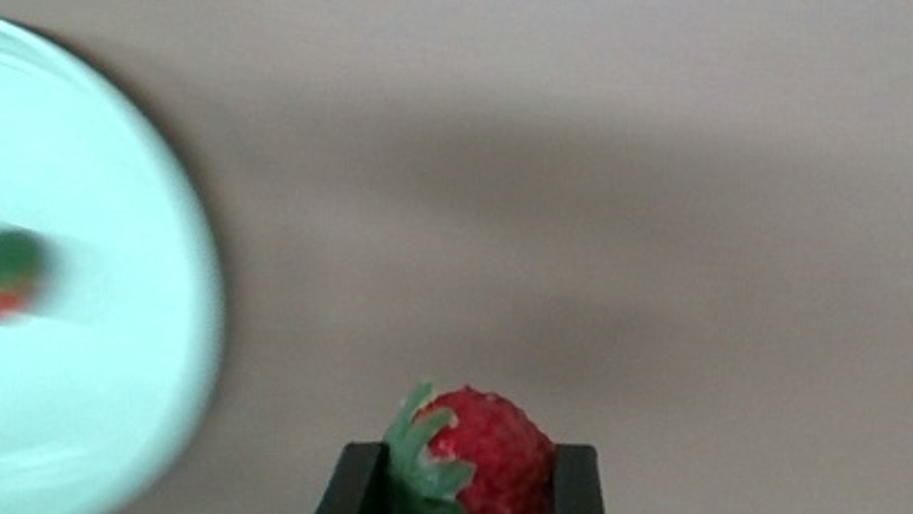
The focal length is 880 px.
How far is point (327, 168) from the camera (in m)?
0.313
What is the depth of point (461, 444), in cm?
14.9
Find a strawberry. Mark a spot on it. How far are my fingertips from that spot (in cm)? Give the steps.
Where the fingertips would meet: pixel (466, 495), depth ≈ 16.4 cm
Strawberry: pixel (472, 465), depth ≈ 14.7 cm
Ahead = object depth - fingertip depth = 14.7 - 16.4 = -1.7 cm
Right of the fingertips ≈ 0.2 cm
Down from the fingertips ≈ -1.2 cm
Total distance = sqrt(ahead^2 + right^2 + down^2) = sqrt((-1.7)^2 + 0.2^2 + (-1.2)^2) = 2.1 cm
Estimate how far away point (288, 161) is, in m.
0.313
